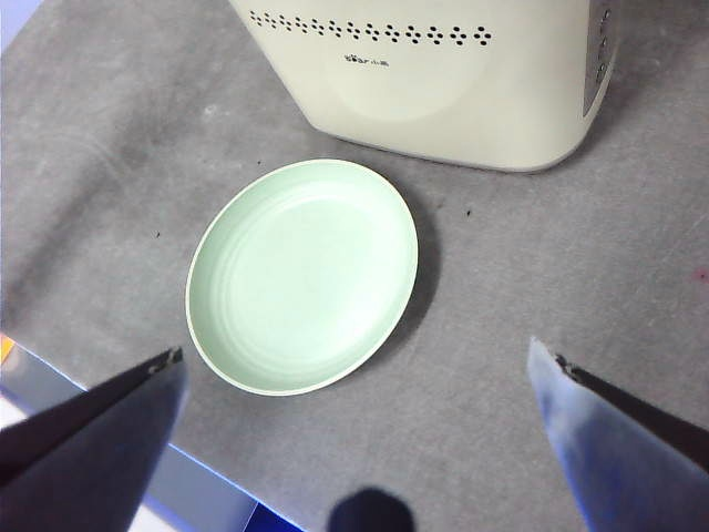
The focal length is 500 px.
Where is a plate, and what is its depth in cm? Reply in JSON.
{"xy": [301, 276], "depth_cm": 41.3}
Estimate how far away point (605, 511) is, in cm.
10.2
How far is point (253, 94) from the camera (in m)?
0.53
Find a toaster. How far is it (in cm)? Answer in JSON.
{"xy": [443, 78], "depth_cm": 30.5}
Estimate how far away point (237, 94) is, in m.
0.54
